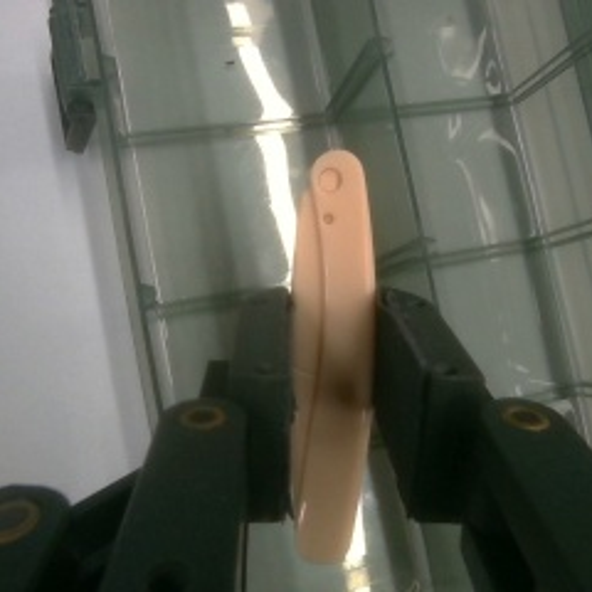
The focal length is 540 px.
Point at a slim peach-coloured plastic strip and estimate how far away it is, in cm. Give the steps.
Location: (331, 282)
Edge pixels: (333, 151), (333, 561)
Apparent span = 561 − 151 = 410 px
True span ≈ 6.9 cm
Distance from the camera = focal length × true span ÷ apparent span = 540 × 6.9 ÷ 410 = 9.1 cm
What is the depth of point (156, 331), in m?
0.146
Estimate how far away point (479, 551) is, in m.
0.067
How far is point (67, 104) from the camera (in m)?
0.123
